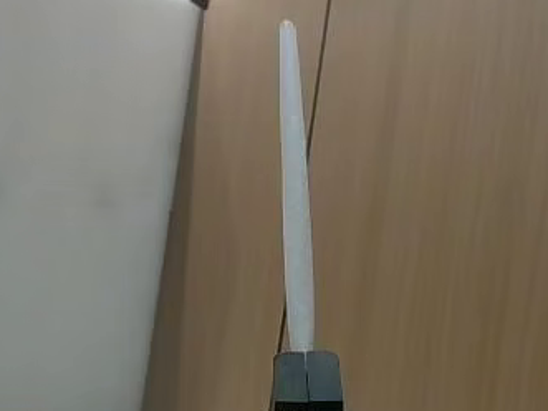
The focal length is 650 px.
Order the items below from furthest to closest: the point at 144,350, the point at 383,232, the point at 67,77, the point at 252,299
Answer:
the point at 144,350 > the point at 67,77 > the point at 252,299 > the point at 383,232

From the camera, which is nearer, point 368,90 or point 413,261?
point 413,261

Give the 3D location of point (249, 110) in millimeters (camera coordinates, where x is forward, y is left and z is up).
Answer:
(762, 29, 111)

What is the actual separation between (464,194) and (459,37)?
0.120 meters

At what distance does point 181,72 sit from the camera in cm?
90.7

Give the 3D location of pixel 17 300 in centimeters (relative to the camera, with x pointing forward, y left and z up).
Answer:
(82.7, 33.0, -12.3)

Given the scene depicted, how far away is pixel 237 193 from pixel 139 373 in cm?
33.3

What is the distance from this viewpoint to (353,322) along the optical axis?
1.826 ft

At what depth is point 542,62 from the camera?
42.5cm

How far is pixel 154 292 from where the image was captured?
3.009ft

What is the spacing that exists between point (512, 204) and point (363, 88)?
0.200 metres

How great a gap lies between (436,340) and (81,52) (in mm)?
597

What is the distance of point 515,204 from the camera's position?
0.428 m

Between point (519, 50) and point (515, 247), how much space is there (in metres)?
0.133

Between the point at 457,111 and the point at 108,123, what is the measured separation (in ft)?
1.714

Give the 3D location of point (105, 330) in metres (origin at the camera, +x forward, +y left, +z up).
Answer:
(0.887, 0.232, -0.172)

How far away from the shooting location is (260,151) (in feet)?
2.383

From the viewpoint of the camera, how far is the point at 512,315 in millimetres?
417

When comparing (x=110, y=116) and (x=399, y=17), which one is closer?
(x=399, y=17)

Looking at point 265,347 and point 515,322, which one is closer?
point 515,322

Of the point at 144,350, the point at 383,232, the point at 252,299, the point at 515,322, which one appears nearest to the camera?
the point at 515,322

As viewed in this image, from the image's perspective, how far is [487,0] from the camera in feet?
1.543

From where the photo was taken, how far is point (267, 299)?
675 mm
